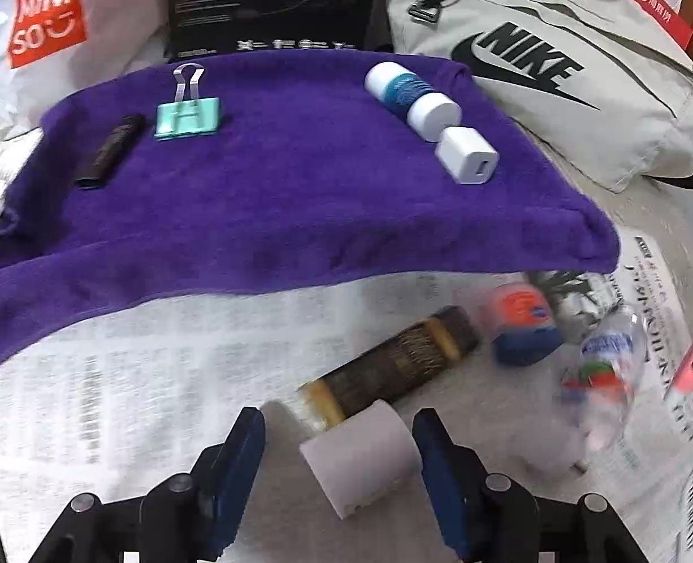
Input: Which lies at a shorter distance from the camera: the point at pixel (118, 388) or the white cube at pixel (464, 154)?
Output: The point at pixel (118, 388).
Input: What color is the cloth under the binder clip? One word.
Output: Purple
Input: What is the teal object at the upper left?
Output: It is a binder clip.
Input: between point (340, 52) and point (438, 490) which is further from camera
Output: Point (340, 52).
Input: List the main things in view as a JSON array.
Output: ["purple cloth", "binder clip", "black tube", "white and blue bottle", "white charger", "brown and gold tube", "clear bottle", "newspaper", "Nike bag", "gripper"]
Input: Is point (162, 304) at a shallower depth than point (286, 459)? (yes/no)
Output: No.
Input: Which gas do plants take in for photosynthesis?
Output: Carbon dioxide
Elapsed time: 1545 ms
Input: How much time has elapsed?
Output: The elapsed time is 1545 ms.
